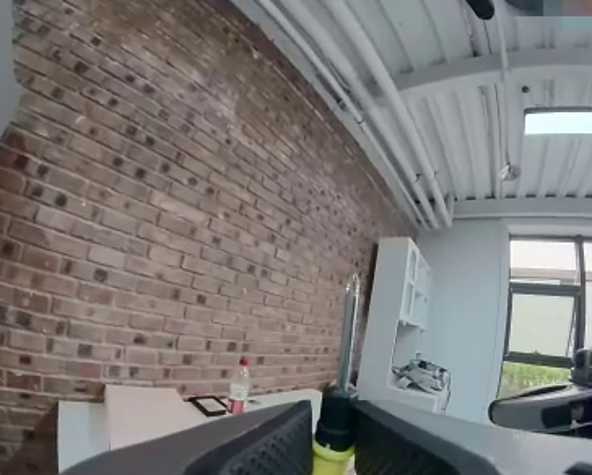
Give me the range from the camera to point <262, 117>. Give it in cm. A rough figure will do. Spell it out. One hundred twenty-one centimetres
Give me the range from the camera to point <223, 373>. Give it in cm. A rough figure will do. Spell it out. Ninety-three centimetres
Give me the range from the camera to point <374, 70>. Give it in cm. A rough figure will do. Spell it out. One hundred twenty-six centimetres
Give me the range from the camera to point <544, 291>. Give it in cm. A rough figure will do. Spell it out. Two hundred four centimetres
